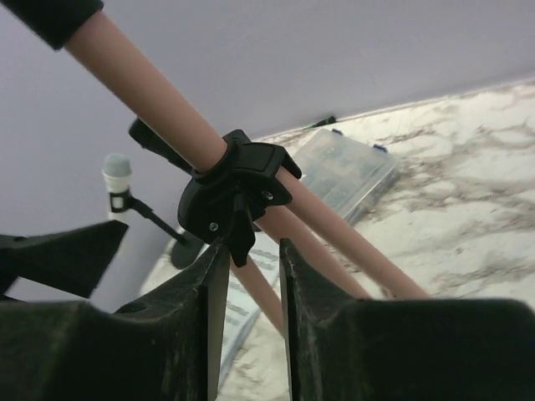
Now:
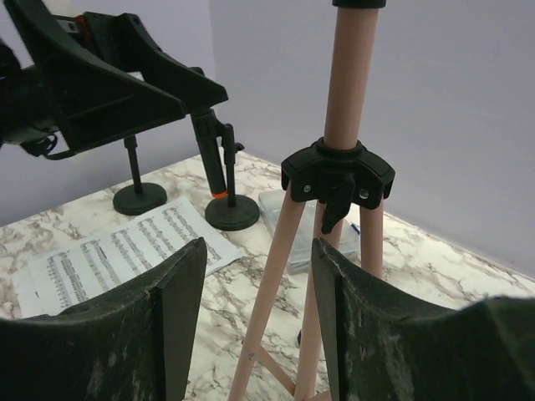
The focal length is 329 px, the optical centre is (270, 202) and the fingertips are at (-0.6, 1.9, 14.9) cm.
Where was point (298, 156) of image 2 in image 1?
[183, 201]
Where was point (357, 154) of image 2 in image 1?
[230, 162]
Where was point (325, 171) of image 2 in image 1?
[212, 202]
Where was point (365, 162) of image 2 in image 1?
[242, 165]
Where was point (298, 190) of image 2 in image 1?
[205, 233]
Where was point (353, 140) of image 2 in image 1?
[216, 150]
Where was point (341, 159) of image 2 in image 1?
[218, 179]
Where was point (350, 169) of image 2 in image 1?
[233, 181]
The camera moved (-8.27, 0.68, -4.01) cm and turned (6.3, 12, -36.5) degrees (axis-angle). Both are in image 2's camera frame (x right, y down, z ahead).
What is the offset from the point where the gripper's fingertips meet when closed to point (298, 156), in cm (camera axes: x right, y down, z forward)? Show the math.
Same point in image 1: (183, 201)
Lens distortion: small
Without the rotation = (183, 201) rotated by (-6.3, -12, 36.5) degrees = (117, 158)
Parallax in x = 117 - 298 = -181 px
Pixels from centre = 117 - 270 = -153 px
Depth = (focal length * move right - pixels from centre * move ahead) / parallax = (329 * (-8.27) - (-153) * (-4.01)) / (-181) = (-2720.83 - 613.53) / (-181) = -3334.36 / (-181) = 18.4 cm
Right of the camera = (x - centre x) * depth / focal length = (298 - 270) * 18.4 / 329 = 1.6 cm
Down from the camera = (y - centre y) * depth / focal length = (156 - 202) * 18.4 / 329 = -2.6 cm
From the fingertips = (right, down, depth) - fingertips = (1.6, -2.6, 18.4) - (-0.6, 1.9, 14.9) = (2.2, -4.5, 3.5) cm
Is that point where the fingertips would close? no
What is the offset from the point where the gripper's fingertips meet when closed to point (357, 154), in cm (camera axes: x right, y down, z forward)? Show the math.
Same point in image 1: (230, 162)
Lens distortion: small
Without the rotation = (230, 162) rotated by (-6.3, -12, 36.5) degrees = (185, 157)
Parallax in x = 185 - 357 = -172 px
Pixels from centre = 185 - 270 = -85 px
Depth = (focal length * move right - pixels from centre * move ahead) / parallax = (329 * (-8.27) - (-85) * (-4.01)) / (-172) = (-2720.83 - 340.85) / (-172) = -3061.68 / (-172) = 17.8 cm
Right of the camera = (x - centre x) * depth / focal length = (357 - 270) * 17.8 / 329 = 4.7 cm
Down from the camera = (y - centre y) * depth / focal length = (154 - 202) * 17.8 / 329 = -2.6 cm
From the fingertips = (right, down, depth) - fingertips = (4.7, -2.6, 17.8) - (-0.6, 1.9, 14.9) = (5.3, -4.5, 2.9) cm
Is that point where the fingertips would close? no
